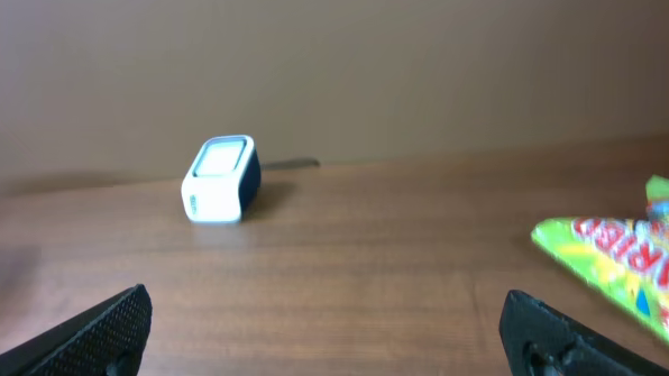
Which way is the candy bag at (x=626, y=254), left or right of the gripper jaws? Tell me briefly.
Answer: The answer is right.
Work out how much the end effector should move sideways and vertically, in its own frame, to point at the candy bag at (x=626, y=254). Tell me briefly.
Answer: Move 9.7 in to the right and 4.5 in down.
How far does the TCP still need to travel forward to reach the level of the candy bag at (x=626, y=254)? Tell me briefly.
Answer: Approx. 6.8 in.
